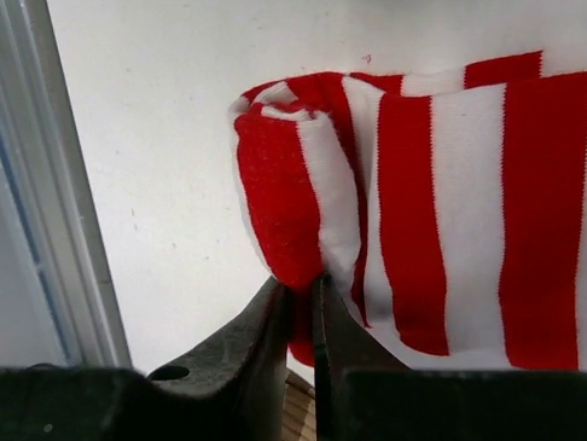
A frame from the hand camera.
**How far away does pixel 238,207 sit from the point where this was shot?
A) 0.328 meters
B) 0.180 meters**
B

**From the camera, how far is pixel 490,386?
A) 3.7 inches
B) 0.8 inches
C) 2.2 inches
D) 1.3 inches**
D

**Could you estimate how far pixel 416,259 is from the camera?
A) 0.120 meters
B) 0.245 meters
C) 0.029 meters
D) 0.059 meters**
A

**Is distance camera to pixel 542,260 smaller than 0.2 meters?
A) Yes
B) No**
A

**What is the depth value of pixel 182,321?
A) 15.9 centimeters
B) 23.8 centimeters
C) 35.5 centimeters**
B

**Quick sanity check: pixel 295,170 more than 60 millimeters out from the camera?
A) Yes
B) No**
A

